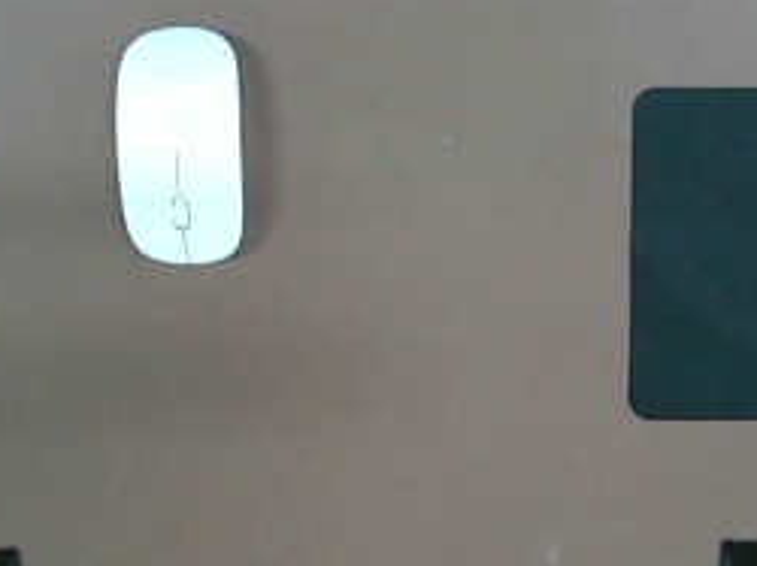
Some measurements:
Give an estimate of the overall length of the white mouse. (Unit: m)
0.114 m
Width across the white mouse, please. (Unit: m)
0.060 m
